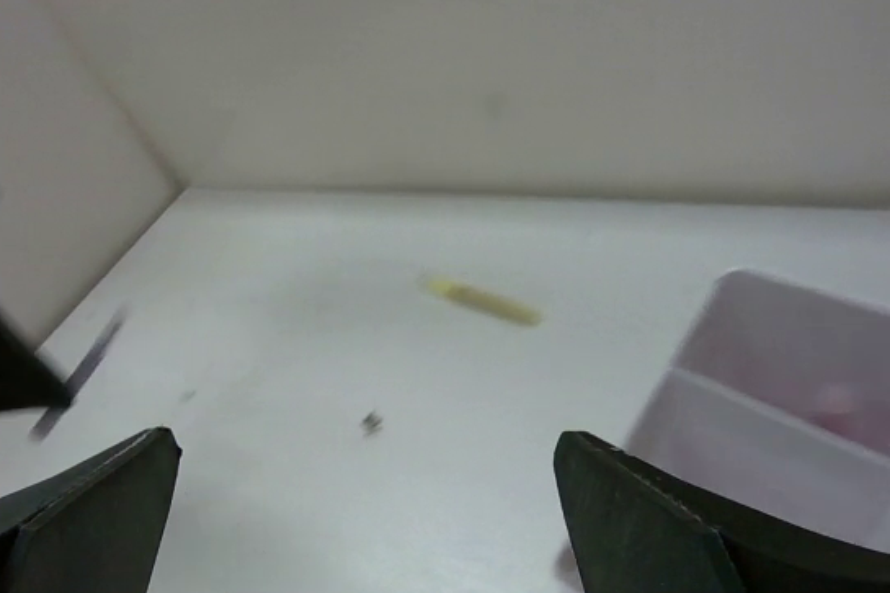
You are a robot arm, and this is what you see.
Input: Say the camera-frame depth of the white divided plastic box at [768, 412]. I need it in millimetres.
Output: Approx. 251 mm.
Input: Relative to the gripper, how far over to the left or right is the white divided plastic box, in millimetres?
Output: 160 mm right.
